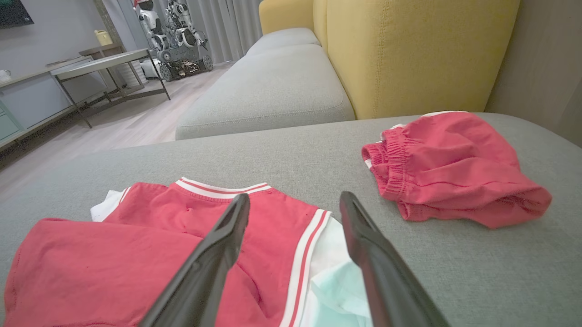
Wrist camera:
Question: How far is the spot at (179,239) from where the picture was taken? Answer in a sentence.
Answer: The camera's distance to the spot at (179,239) comes out to 21.5 cm.

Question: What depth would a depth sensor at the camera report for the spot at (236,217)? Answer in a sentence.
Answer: Looking through the camera, the spot at (236,217) is about 9.2 cm away.

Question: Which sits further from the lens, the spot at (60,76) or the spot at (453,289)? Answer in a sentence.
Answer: Depth comparison of the spot at (453,289) and the spot at (60,76): the farther is the spot at (60,76).

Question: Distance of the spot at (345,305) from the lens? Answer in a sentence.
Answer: The camera is separated from the spot at (345,305) by 17.2 cm.

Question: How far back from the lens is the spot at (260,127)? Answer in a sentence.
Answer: From the viewpoint of this photo, the spot at (260,127) is 66.0 cm away.

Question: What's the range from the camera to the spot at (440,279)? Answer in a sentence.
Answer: As far as I can tell, the spot at (440,279) is 19.1 cm from the camera.

